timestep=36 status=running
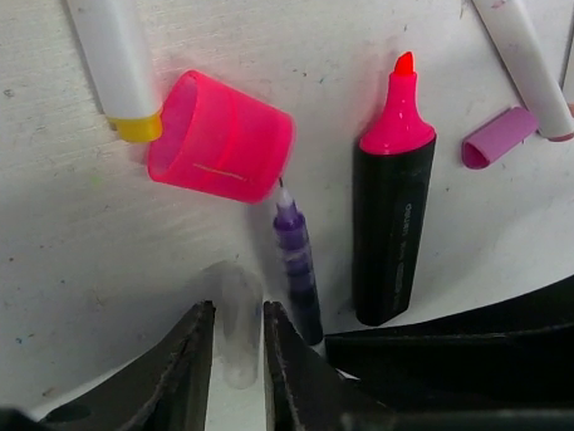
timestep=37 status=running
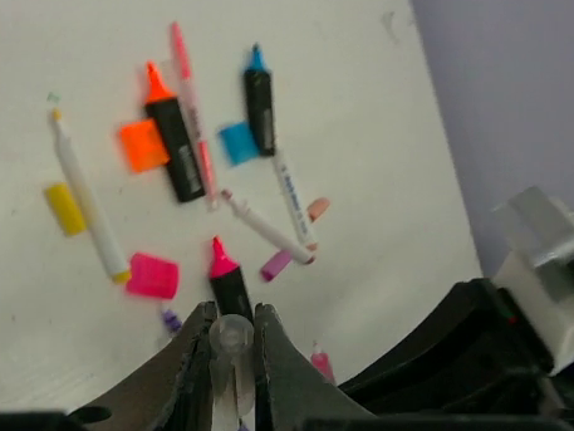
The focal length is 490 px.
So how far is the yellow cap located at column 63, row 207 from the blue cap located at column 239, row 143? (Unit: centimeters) Approx. 15.3 centimetres
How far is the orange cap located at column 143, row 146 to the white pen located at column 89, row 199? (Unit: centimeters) Approx. 5.3 centimetres
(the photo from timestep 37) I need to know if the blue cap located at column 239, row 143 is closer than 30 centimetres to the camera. No
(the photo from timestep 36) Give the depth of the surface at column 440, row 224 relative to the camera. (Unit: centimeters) Approx. 20.1 centimetres
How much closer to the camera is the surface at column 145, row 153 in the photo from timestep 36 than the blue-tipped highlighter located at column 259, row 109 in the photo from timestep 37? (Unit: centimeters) 29.6 centimetres
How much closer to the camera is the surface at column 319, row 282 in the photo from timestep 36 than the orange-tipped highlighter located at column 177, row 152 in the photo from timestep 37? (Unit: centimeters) 16.8 centimetres
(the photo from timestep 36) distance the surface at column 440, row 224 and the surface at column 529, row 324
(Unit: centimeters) Approx. 7.2 centimetres
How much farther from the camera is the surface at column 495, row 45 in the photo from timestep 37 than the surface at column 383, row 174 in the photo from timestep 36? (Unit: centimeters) 56.9 centimetres
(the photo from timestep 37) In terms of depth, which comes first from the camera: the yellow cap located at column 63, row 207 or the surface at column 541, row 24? The yellow cap located at column 63, row 207
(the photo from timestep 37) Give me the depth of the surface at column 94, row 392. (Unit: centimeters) Approx. 28.2 centimetres
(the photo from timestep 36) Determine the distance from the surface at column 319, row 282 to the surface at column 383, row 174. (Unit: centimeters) Approx. 4.7 centimetres
